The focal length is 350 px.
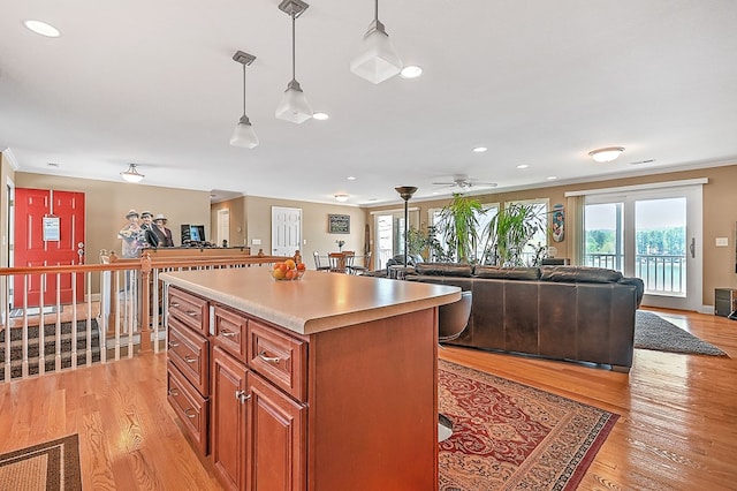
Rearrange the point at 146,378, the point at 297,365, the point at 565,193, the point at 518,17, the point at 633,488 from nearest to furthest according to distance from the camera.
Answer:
the point at 297,365 < the point at 633,488 < the point at 518,17 < the point at 146,378 < the point at 565,193

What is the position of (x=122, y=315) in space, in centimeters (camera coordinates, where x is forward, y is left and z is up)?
(422, 296, -84)

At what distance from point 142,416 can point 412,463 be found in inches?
75.6

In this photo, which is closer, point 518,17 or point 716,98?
point 518,17

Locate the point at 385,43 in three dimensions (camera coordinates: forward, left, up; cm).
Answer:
(151, -7, 87)

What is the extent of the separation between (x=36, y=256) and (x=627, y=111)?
8.39 metres

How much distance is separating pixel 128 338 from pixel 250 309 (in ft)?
9.98

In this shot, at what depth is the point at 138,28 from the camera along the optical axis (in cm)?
201

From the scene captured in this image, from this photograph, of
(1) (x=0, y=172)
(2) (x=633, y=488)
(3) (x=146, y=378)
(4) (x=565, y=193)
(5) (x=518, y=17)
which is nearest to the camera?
(2) (x=633, y=488)

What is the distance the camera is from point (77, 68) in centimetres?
245

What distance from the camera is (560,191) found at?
716 centimetres

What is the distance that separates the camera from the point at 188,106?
315 cm

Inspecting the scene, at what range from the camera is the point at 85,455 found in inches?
73.9

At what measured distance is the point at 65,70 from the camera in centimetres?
248

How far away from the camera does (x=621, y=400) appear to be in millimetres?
2492

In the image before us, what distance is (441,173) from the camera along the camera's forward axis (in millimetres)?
6191

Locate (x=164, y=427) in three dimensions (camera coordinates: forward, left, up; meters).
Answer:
(2.17, 1.26, -1.12)

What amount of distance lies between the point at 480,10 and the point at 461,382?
2.55 m

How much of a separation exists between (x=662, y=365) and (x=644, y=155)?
317cm

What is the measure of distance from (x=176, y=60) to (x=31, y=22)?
71 centimetres

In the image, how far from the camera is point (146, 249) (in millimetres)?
4289

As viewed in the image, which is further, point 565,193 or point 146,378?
point 565,193

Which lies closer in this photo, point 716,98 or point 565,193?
point 716,98
